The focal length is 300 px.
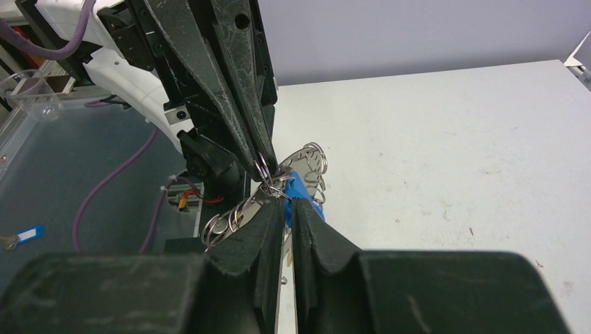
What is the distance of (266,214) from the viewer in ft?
0.38

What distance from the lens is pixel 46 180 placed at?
1.921ft

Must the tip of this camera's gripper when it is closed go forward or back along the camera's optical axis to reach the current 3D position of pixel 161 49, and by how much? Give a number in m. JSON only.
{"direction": "forward", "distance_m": 0.024}

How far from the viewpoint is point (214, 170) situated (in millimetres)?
420

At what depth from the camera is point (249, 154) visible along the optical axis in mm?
150

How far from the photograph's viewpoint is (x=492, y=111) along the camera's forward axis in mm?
607

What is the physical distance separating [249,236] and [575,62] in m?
0.92

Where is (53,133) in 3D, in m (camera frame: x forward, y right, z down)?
(0.665, -0.534, -0.073)

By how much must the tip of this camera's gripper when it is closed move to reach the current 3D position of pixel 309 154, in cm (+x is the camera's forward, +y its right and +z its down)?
(2.6, 1.3, -2.5)

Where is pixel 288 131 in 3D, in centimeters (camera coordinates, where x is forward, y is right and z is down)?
(61.6, -1.0, -7.0)

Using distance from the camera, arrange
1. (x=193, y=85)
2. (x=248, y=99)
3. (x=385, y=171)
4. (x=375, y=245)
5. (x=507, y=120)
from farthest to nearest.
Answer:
(x=507, y=120) → (x=385, y=171) → (x=375, y=245) → (x=193, y=85) → (x=248, y=99)

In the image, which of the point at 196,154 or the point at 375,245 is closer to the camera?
the point at 196,154

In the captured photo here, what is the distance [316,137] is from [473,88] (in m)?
0.37

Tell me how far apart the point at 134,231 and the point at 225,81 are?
17.62 inches

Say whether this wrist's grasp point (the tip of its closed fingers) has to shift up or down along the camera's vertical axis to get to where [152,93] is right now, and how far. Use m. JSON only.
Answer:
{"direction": "up", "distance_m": 0.123}

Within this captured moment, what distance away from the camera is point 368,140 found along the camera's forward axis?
23.02 inches

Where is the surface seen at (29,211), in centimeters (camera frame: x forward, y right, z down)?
(54.5, -48.1, 8.2)

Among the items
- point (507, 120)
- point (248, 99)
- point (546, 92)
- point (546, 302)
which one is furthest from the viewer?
point (546, 92)

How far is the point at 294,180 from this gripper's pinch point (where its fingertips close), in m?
0.01

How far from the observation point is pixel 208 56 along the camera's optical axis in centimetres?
15.1

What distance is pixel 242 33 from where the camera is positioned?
15.6 cm

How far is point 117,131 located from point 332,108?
468 millimetres

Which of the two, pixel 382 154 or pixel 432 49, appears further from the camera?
pixel 432 49

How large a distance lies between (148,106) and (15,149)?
448 mm

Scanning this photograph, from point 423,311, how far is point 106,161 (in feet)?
2.27

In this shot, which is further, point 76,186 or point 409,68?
point 409,68

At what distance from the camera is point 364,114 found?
629mm
